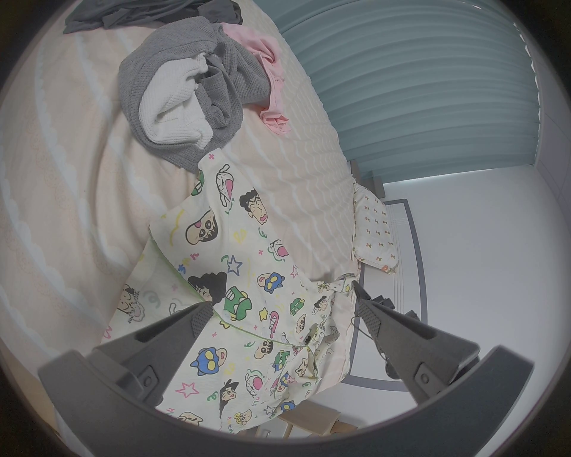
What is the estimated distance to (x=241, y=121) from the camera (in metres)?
0.204

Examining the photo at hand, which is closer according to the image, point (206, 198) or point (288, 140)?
point (206, 198)

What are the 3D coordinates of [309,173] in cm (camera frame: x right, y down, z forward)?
(8.0, -17.2, 47.1)

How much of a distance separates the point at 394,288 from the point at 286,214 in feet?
3.218

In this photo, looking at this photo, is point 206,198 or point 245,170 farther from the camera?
point 245,170

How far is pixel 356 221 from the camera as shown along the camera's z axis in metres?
0.975

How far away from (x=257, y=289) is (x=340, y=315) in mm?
545

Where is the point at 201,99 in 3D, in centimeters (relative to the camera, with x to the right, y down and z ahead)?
(-10.0, -15.5, 13.8)

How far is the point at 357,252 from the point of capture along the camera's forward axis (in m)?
0.863

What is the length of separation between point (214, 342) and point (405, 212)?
153.3cm

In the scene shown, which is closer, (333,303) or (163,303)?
(163,303)

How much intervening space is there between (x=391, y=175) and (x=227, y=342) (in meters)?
1.893

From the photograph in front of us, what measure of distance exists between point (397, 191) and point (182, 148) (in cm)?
174.9

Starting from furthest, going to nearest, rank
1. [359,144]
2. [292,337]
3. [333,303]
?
[359,144]
[333,303]
[292,337]

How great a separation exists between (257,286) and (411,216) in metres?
1.422

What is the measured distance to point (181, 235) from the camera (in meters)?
0.143

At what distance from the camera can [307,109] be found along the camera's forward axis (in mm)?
577

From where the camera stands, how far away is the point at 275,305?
10.90 inches

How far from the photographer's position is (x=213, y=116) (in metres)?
0.169

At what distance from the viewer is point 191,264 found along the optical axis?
161mm

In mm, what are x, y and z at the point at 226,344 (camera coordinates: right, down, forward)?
(-79, 161, 173)

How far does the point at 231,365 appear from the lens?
0.173m

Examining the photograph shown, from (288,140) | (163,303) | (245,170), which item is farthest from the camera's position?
(288,140)
